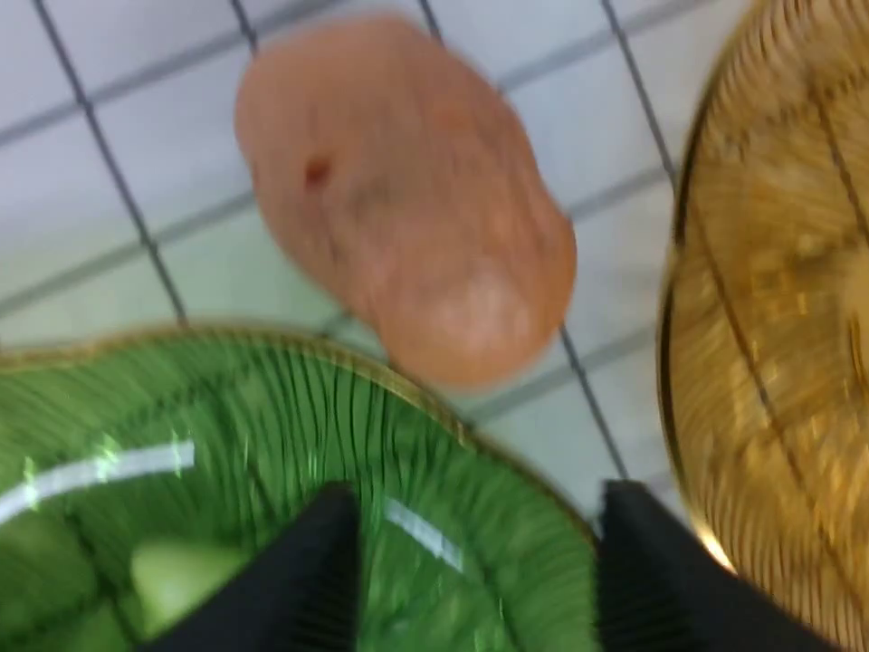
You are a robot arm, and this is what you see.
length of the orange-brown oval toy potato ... 87 mm
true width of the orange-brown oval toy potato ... 56 mm
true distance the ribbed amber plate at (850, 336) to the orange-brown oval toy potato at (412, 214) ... 147 mm
